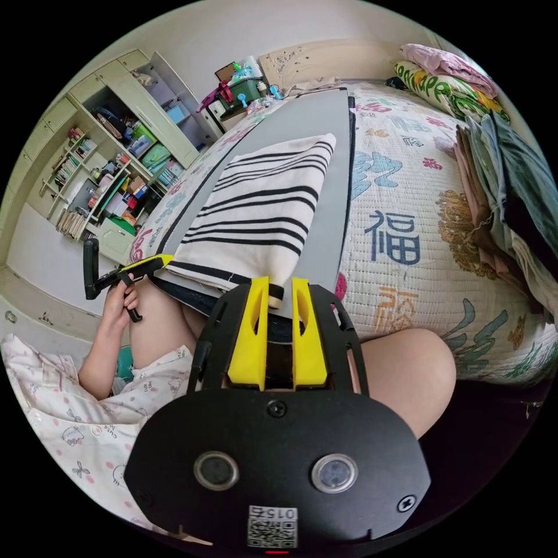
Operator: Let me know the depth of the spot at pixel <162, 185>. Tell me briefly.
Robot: The depth at the spot at pixel <162, 185> is 222 centimetres.
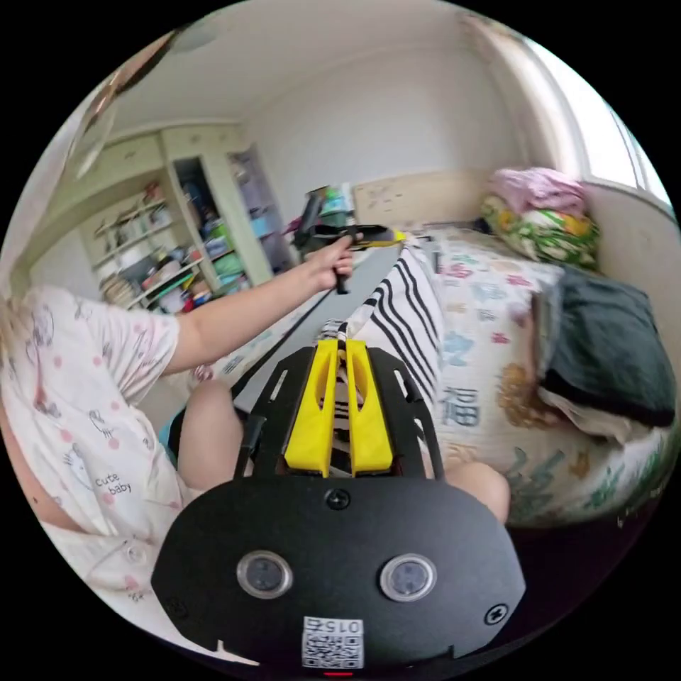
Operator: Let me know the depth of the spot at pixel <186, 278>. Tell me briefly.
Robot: The depth at the spot at pixel <186, 278> is 241 centimetres.
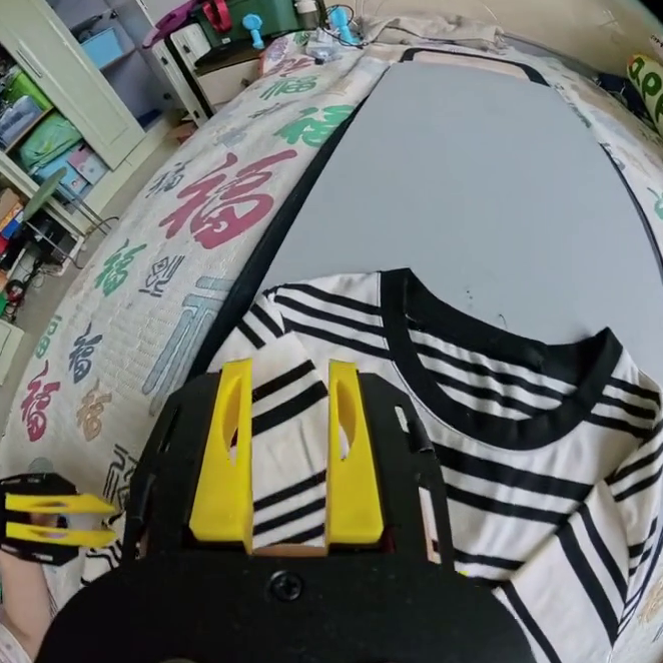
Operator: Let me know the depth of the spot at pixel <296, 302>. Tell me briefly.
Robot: The depth at the spot at pixel <296, 302> is 30 centimetres.
